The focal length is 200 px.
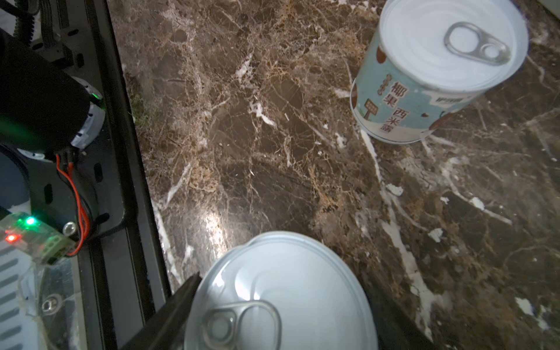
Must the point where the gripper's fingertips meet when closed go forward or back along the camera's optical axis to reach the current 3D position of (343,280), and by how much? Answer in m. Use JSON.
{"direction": "back", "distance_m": 0.018}

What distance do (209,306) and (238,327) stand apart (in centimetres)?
1.4

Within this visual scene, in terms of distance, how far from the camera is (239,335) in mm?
74

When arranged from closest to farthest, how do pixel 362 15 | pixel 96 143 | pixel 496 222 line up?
pixel 496 222 < pixel 96 143 < pixel 362 15

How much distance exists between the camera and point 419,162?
0.153m

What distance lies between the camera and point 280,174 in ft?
0.512

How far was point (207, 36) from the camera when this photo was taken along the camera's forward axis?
19.5 centimetres

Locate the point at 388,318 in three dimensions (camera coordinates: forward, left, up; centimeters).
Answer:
(6.6, -3.7, -4.6)

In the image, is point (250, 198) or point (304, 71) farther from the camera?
point (304, 71)

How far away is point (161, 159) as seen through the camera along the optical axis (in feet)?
0.543

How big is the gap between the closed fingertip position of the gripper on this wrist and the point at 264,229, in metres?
0.054

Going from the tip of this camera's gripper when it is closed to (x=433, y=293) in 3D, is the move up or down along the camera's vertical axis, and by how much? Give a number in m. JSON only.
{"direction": "down", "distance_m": 0.025}

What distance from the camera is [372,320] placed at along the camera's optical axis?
0.245 ft

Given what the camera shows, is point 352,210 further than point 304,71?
No

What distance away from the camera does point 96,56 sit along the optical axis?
181 mm

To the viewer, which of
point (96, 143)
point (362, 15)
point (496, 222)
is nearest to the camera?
point (496, 222)

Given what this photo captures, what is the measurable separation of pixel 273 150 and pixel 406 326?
4.95 inches

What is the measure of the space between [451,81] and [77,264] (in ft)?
0.871

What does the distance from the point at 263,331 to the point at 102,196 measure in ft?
0.507

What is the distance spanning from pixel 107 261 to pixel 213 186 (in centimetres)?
9.3

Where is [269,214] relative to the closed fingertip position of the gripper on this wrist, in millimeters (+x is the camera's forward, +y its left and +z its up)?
(55, 7, 21)

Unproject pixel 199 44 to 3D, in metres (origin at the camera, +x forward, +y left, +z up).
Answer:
(0.193, 0.080, 0.118)

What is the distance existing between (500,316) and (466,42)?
0.526ft

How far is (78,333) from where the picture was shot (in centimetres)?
13.3

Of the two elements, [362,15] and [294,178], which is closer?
[294,178]

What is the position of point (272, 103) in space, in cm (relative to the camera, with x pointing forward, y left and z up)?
(17.2, 0.6, 5.7)

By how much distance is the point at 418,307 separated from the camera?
0.129 meters
